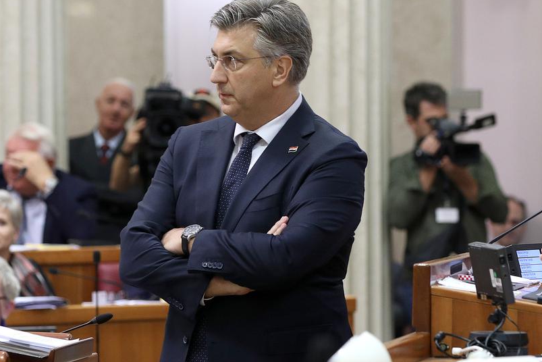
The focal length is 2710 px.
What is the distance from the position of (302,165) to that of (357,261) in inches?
331

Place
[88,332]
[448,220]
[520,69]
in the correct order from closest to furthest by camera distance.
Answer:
1. [88,332]
2. [448,220]
3. [520,69]

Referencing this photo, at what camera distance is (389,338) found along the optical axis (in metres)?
13.9

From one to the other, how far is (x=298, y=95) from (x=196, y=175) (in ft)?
0.90

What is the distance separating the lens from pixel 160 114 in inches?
525

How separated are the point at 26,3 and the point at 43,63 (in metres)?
0.35

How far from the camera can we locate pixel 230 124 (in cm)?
567

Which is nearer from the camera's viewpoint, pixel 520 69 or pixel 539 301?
pixel 539 301

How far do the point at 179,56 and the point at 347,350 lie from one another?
14.3m

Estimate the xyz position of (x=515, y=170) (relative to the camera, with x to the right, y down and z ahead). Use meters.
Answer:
(1.52, -0.06, 16.93)

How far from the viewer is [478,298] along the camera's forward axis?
627 centimetres

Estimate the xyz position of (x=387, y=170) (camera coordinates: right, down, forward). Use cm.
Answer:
(61, -5, 1410)

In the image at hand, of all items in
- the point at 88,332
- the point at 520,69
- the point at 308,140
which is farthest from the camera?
the point at 520,69

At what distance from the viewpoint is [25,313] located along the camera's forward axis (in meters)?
10.1

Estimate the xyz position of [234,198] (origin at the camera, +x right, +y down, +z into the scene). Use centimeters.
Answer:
(-7, 4, 550)

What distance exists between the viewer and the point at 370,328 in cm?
1391

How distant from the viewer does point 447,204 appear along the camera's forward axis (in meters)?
13.6

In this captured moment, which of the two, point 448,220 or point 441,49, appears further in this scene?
point 441,49

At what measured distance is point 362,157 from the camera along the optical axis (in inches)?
217

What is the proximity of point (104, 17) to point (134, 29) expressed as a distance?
0.24 meters

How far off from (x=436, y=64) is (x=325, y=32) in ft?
11.1

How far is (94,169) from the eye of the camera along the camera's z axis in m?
15.0

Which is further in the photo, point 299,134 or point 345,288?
point 345,288
